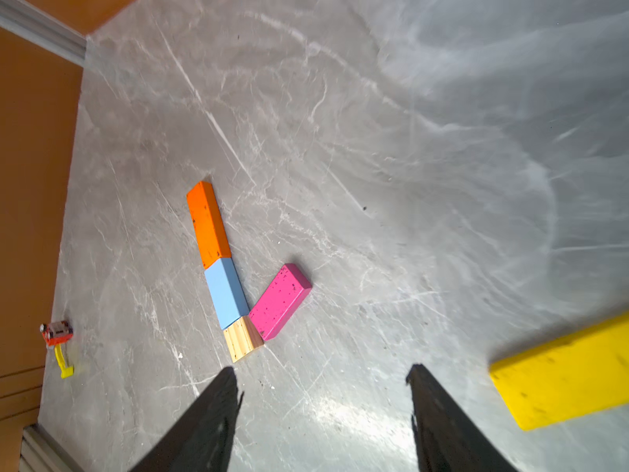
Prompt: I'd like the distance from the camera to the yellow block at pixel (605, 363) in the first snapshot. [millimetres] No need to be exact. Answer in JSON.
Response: {"answer_mm": 129}

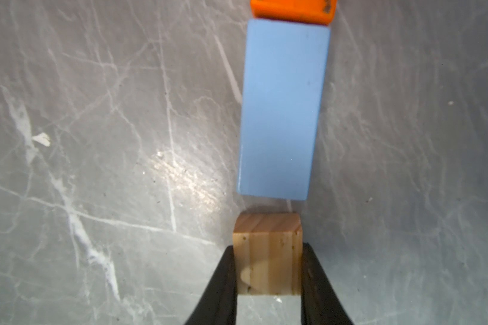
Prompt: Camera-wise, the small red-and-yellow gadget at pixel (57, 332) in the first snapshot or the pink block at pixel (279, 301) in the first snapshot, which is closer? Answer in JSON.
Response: {"answer": "pink block"}

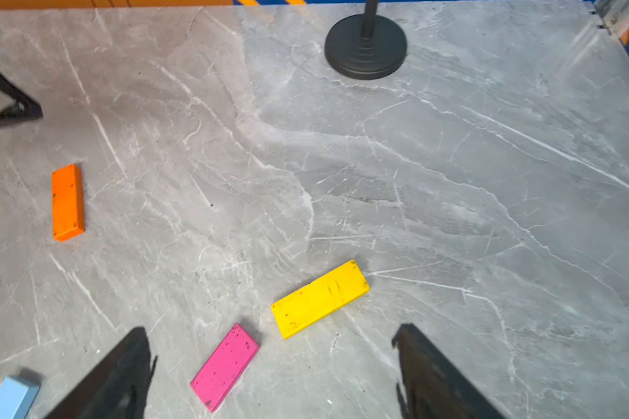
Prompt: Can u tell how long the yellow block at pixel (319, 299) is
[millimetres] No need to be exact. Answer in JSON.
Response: {"answer_mm": 90}

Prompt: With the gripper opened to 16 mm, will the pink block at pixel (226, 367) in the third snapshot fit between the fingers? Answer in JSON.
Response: {"answer": false}

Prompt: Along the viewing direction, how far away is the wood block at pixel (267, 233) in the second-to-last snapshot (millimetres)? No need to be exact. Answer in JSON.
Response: {"answer_mm": 84}

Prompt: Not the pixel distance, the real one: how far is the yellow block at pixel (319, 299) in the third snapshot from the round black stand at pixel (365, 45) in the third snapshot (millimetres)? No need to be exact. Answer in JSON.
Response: {"answer_mm": 321}

